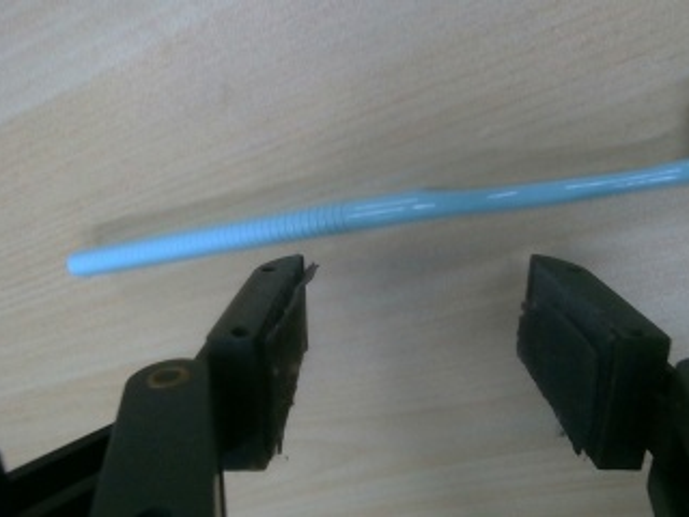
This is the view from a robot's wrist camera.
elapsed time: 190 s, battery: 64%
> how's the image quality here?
it's a bit soft and grainy, with fairly dim, muted lighting.
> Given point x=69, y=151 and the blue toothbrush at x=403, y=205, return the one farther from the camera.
point x=69, y=151
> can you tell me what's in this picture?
a long light-blue plastic stick with a ridged section lies on a pale wood-grain surface, with two black gripper fingers in front of it.
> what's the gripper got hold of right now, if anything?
nothing, it's open and empty
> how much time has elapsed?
190 seconds have elapsed.
